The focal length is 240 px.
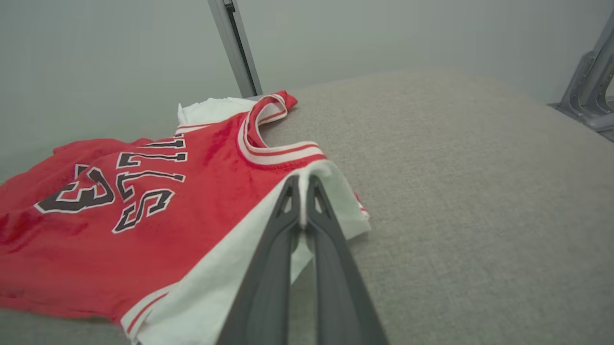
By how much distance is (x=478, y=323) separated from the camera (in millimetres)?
120

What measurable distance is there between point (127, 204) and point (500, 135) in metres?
0.352

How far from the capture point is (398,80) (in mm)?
353

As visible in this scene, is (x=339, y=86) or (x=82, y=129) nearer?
(x=339, y=86)

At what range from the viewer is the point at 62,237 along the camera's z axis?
0.657 feet

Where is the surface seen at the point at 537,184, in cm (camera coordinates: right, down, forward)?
(18.1, 1.2, 17.2)

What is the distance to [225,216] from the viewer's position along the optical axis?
0.187 m

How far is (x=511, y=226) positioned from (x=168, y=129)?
405 millimetres

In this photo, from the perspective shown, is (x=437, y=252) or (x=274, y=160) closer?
(x=437, y=252)

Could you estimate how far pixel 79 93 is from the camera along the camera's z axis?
664 millimetres

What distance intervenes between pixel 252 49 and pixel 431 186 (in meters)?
0.597

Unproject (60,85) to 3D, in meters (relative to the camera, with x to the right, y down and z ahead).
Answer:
(-0.705, -0.245, 0.644)

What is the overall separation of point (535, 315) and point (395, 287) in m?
0.075

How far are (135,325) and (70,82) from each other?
841mm

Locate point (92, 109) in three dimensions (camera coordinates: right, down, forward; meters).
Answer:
(-0.651, -0.186, 0.698)

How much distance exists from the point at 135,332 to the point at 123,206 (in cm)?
12.1

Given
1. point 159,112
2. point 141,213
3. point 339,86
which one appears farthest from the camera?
point 159,112

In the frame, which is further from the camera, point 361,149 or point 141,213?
point 361,149

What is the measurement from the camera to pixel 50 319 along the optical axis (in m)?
0.153

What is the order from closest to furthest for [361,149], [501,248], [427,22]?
[501,248] < [361,149] < [427,22]

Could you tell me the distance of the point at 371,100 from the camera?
1.019ft

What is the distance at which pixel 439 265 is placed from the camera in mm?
144

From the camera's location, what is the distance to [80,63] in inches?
24.14
